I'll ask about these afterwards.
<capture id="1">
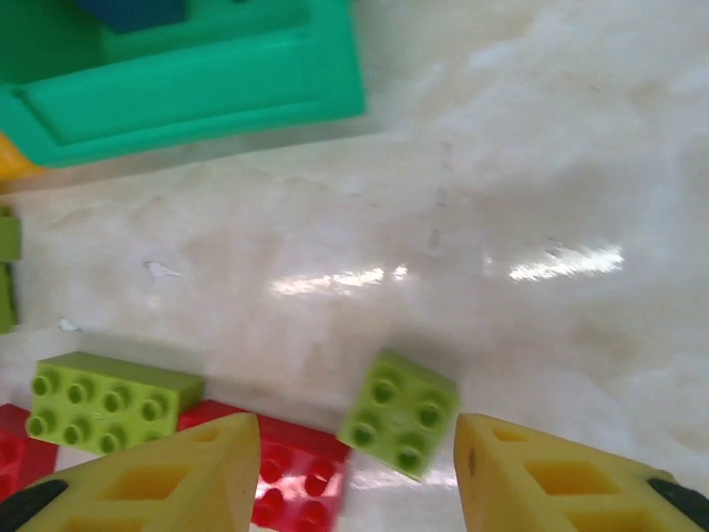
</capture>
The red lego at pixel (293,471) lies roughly 7 centimeters from the fingertips.
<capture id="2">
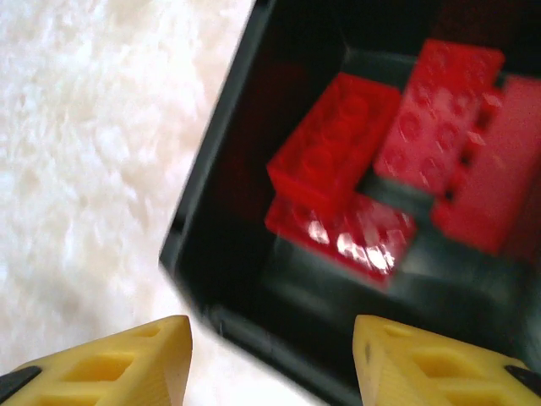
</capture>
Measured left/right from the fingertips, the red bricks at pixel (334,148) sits 3 centimeters to the right.
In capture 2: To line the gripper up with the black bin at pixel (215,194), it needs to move 2 centimeters to the left.
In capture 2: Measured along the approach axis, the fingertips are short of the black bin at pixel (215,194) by 6 centimeters.
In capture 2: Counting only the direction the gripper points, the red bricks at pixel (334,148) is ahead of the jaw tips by 8 centimeters.
